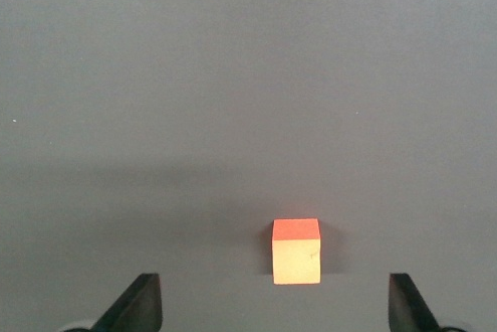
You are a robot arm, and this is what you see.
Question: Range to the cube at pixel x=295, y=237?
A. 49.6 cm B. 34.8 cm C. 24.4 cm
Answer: A. 49.6 cm

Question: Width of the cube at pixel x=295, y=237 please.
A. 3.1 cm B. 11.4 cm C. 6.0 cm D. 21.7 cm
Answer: C. 6.0 cm

